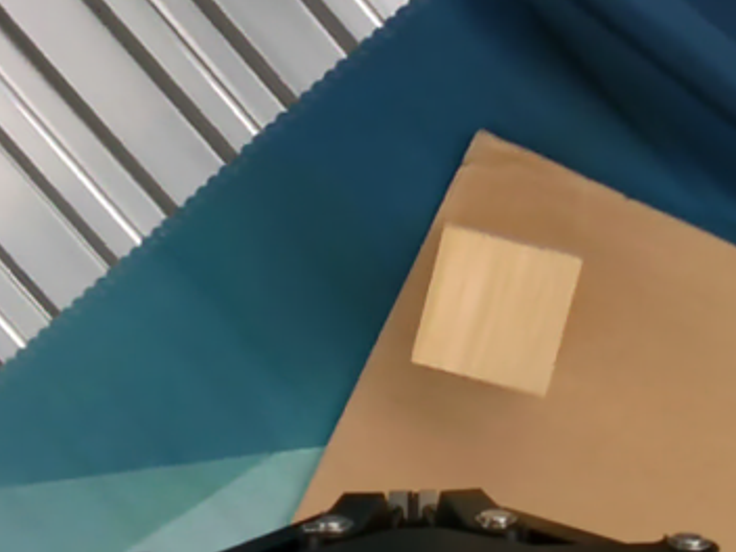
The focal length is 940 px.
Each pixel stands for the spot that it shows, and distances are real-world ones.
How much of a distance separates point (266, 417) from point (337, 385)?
0.039 m

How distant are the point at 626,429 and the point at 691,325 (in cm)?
5.9

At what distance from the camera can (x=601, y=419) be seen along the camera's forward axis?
1.489 ft

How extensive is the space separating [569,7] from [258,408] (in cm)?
24.4

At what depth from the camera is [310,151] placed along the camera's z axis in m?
0.459

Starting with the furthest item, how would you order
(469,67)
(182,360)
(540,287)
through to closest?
(182,360) → (469,67) → (540,287)

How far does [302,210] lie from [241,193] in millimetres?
31

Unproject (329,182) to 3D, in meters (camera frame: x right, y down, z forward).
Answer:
(-0.019, -0.045, 0.460)

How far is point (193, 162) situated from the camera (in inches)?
18.37

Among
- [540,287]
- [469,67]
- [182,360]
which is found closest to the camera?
[540,287]

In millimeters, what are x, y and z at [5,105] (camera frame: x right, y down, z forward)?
(-177, -83, 473)

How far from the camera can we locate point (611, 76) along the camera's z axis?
438 millimetres

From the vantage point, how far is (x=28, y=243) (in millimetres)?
479

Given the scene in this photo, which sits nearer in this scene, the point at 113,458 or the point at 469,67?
the point at 469,67

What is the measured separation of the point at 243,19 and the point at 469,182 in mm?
134

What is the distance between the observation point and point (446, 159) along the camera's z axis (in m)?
0.453

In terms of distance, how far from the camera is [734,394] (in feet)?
1.464

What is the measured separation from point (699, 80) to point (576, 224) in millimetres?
86

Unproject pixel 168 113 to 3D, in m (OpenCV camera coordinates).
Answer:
(-0.097, -0.079, 0.465)

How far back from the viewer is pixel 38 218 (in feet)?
1.566

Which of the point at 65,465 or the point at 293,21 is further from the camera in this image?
the point at 65,465

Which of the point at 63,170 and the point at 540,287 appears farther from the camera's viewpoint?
the point at 63,170

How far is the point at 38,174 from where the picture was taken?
1.558 feet
